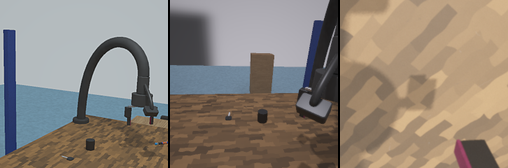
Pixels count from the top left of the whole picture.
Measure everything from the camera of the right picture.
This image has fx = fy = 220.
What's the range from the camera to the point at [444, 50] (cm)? About 20.0 cm
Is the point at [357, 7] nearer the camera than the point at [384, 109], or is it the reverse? The point at [357, 7]
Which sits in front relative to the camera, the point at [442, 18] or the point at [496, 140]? The point at [442, 18]
